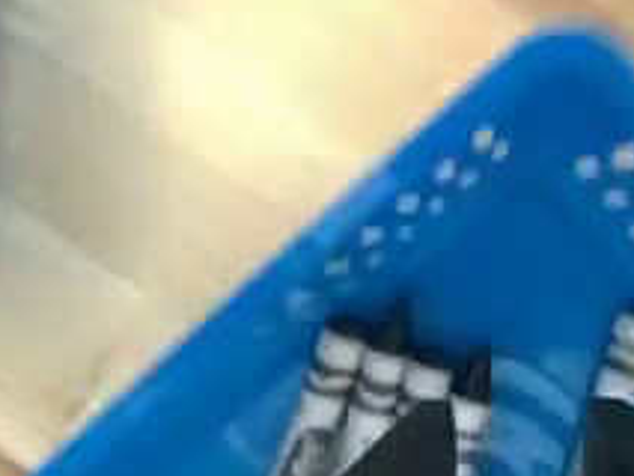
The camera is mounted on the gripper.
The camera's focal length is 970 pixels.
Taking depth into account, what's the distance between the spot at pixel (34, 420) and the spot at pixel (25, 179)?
They're about 4.8cm apart.

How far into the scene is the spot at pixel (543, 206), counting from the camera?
I'd say 17.2cm.

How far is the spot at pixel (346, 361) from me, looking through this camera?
Looks like 17.5cm.

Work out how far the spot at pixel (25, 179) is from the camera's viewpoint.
Its depth is about 19.3cm.

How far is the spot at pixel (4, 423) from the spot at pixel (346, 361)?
It comes to 7.3cm.

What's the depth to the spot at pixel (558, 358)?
17.6cm, roughly.

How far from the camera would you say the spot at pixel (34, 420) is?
19.9cm or so.

